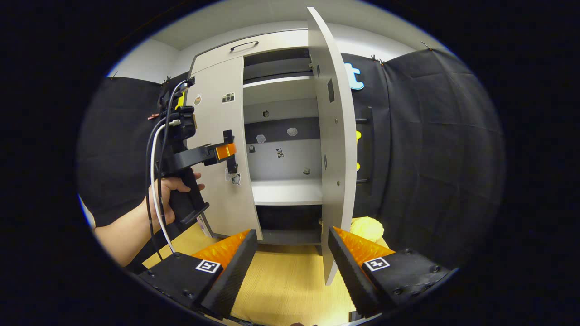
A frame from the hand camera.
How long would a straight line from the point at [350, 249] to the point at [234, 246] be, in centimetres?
9.6
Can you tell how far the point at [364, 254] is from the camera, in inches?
2.8
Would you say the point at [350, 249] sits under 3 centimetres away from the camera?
No.
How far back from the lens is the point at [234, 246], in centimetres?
9.3
